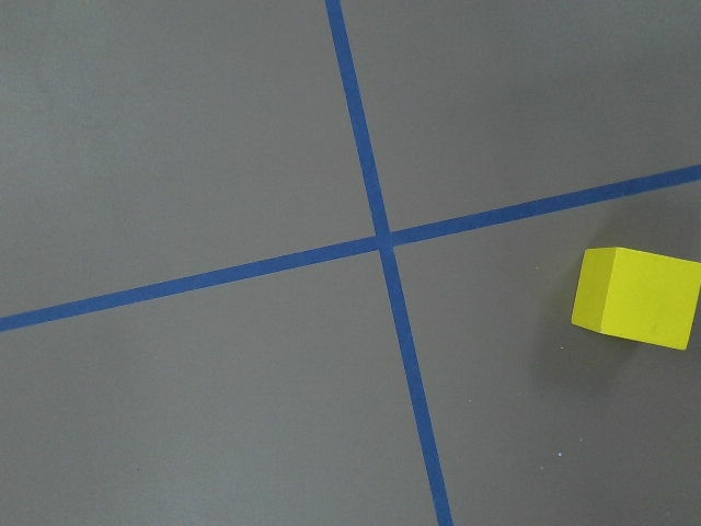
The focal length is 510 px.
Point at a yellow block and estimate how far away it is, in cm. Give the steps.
Position in the image: (636, 295)
Edge pixels: (628, 339), (646, 252)
Span in pixels = √((646 - 628)² + (339 - 252)²) = 89 px
Physical span ≈ 5.0 cm
Depth = focal length · physical span / span in pixels = 510 · 5.0 / 89 = 28.7 cm
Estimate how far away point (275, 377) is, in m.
0.36
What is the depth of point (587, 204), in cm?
33.7
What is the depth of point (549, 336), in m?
0.34
